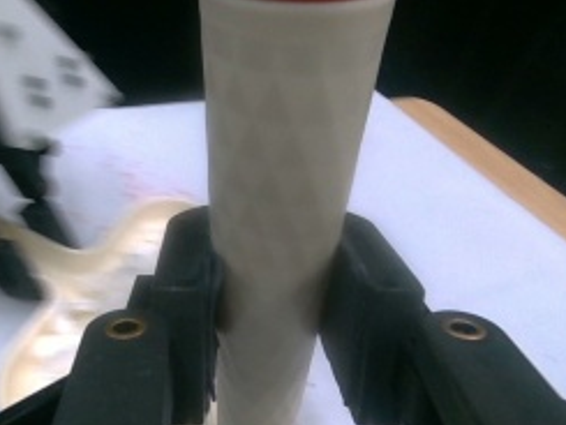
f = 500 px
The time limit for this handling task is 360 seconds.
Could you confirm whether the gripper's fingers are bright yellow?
No, they are dark grey or black.
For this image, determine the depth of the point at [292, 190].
7.5 cm
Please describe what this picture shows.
A dark two-fingered gripper holds a pale, tapered cylindrical object above a whitish surface, with a blurred cream-coloured item with a curved edge to the left.
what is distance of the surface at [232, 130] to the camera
7.2 cm
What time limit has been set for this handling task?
The time limit is 360 seconds.
